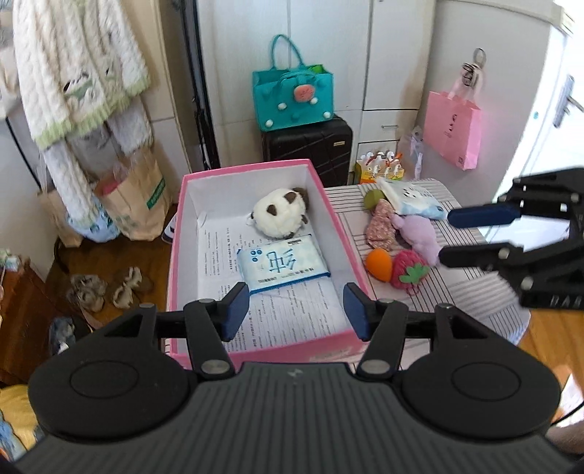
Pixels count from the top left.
### Should I tell someone to clear more table space for the round white plush toy than for the pink paper bag seen at (453, 130)? Return JSON.
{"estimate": "no"}

### At the same range, which of the blue-and-white soft tissue pack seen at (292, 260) or the pink paper bag seen at (453, 130) would return more points to a depth camera? Return JSON.
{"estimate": "the pink paper bag"}

